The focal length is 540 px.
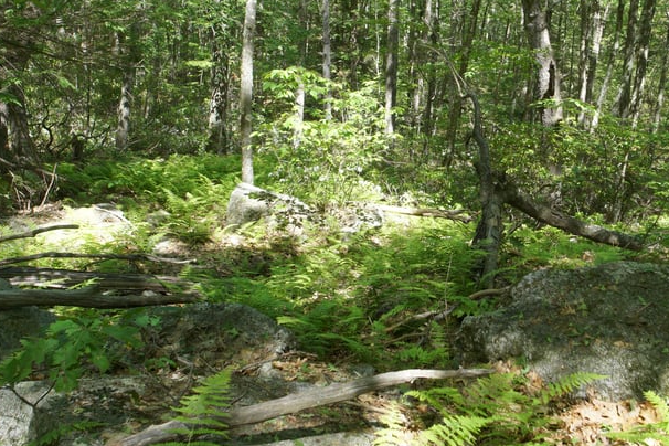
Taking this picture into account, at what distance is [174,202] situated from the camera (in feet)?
37.0

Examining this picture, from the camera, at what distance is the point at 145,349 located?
493cm

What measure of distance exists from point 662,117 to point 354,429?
97.0ft

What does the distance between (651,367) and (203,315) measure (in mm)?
3905

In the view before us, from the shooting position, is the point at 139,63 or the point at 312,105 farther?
the point at 312,105

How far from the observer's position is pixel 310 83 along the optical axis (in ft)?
37.6

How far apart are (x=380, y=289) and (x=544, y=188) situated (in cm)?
512

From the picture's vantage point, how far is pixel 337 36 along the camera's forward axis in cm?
2393

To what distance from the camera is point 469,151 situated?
1492cm

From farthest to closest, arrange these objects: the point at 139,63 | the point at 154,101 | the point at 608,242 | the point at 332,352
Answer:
1. the point at 154,101
2. the point at 139,63
3. the point at 608,242
4. the point at 332,352

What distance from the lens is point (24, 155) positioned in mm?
11452

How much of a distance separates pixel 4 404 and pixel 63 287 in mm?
2666

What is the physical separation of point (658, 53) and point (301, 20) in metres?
19.0

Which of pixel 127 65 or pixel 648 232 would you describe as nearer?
pixel 648 232

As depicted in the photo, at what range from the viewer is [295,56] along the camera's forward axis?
22681 millimetres

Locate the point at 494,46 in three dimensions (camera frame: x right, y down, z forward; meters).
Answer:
(3.64, -4.00, 11.48)

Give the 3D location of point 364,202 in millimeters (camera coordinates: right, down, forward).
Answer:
(683, -437, 10727)

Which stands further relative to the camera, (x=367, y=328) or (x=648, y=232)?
(x=648, y=232)

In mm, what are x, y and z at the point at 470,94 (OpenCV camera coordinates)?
(1745, -1631, 6504)

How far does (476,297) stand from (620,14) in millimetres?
13539

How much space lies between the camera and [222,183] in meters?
12.8

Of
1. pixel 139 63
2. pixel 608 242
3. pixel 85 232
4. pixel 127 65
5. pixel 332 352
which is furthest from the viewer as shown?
pixel 139 63

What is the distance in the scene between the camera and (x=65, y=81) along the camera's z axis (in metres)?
8.04
